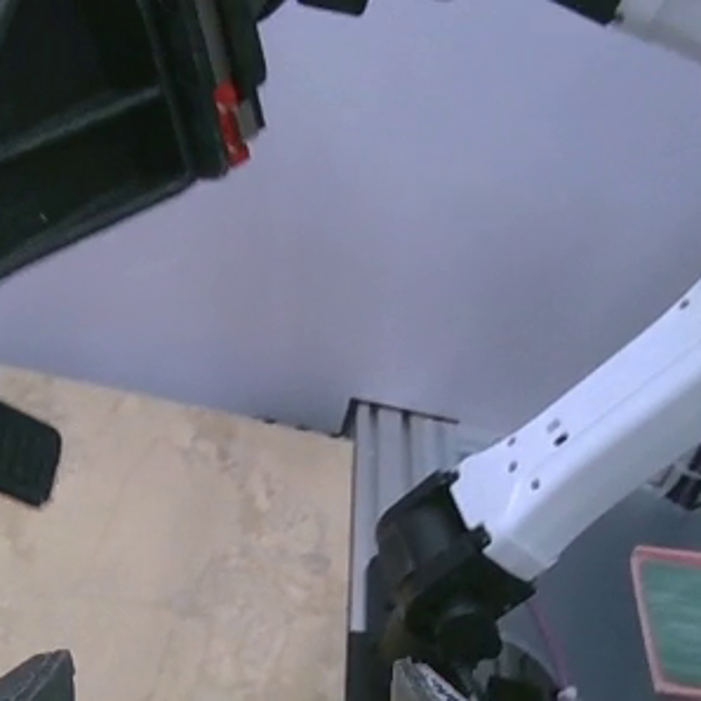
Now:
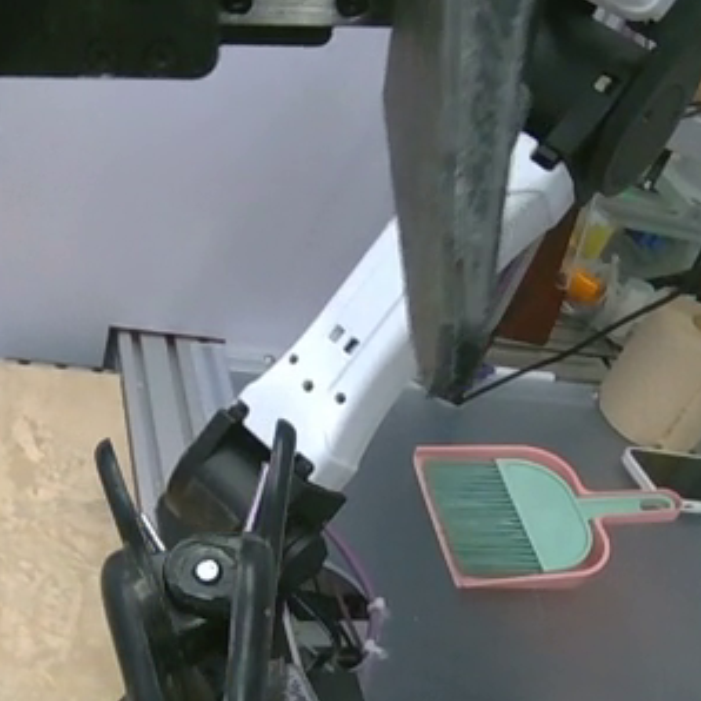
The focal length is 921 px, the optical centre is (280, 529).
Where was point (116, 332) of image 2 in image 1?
[356, 403]
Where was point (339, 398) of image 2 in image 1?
[534, 485]
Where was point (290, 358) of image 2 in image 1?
[508, 442]
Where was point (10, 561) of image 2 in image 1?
[227, 595]
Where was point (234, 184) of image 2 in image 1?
[483, 276]
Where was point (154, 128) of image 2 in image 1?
[413, 221]
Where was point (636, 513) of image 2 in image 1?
out of view
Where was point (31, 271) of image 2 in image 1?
[287, 341]
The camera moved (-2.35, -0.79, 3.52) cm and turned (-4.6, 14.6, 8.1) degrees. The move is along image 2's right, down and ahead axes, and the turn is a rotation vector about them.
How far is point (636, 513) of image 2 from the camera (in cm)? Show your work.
Match in image 1: out of view, so can't triangulate
Estimated depth: about 72.9 cm
